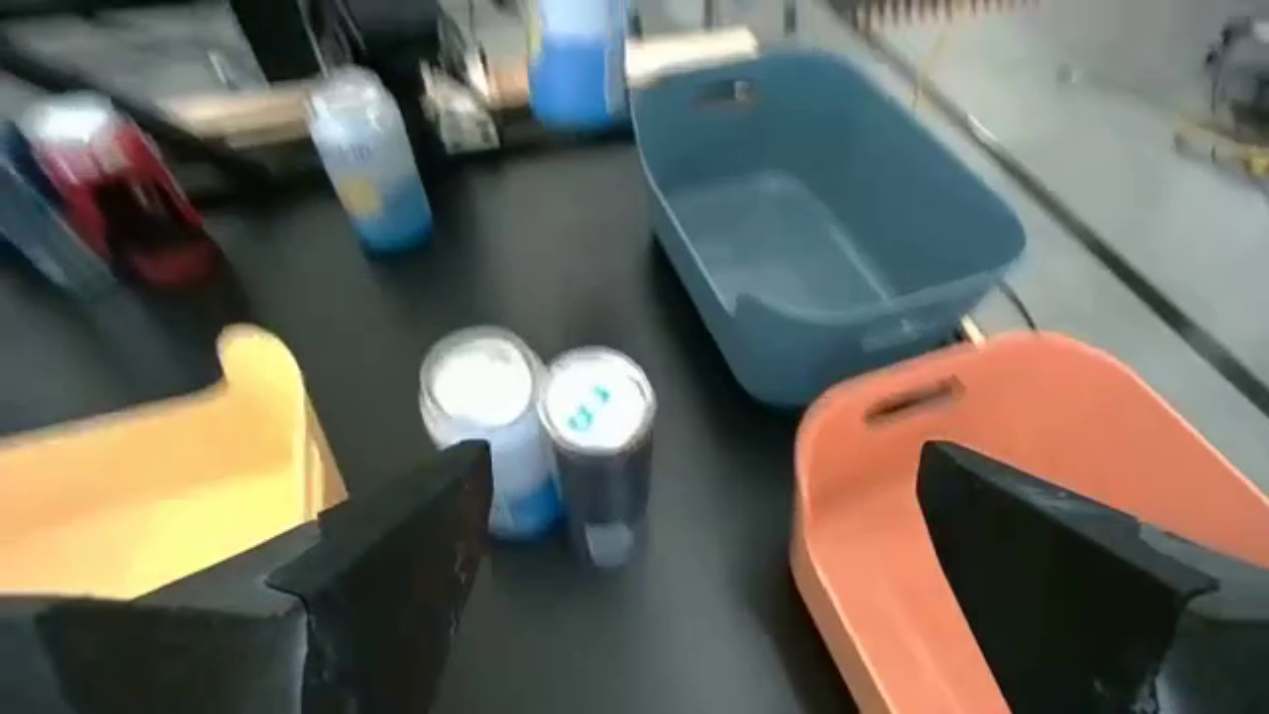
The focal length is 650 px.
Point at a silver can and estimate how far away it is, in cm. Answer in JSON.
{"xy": [482, 367], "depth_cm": 31.6}
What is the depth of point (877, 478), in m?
0.369
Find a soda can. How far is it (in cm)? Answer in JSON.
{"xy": [597, 405], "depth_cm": 29.0}
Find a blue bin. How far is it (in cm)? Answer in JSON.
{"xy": [839, 238], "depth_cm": 55.1}
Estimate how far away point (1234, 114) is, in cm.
220.2
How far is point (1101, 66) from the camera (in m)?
2.446
